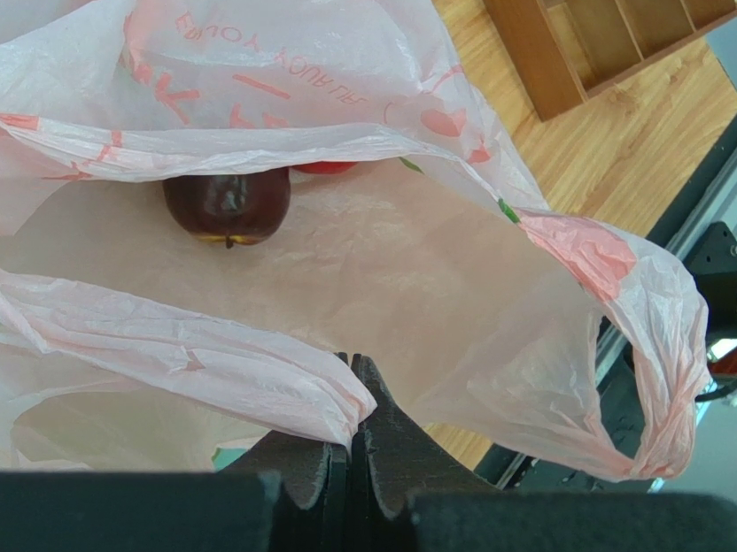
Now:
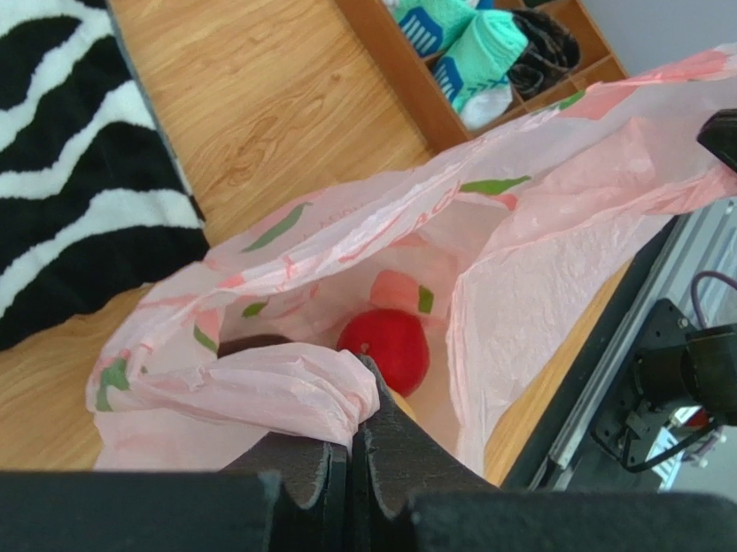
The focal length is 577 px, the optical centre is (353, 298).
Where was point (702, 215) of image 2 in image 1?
out of view
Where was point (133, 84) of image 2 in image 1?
out of view
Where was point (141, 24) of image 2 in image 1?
out of view
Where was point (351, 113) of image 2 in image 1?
out of view
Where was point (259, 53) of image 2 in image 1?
out of view
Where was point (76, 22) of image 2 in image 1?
out of view
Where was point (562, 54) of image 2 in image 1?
out of view
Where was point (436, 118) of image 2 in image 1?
out of view
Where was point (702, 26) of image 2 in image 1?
out of view
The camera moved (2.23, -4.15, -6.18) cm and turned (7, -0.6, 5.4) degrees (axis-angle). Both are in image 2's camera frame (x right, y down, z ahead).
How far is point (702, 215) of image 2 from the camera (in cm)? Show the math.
Match in image 1: out of view, so can't triangulate
Estimated depth ≈ 72.4 cm
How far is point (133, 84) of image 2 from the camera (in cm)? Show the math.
Match in image 1: out of view, so can't triangulate
Estimated depth ≈ 42.9 cm
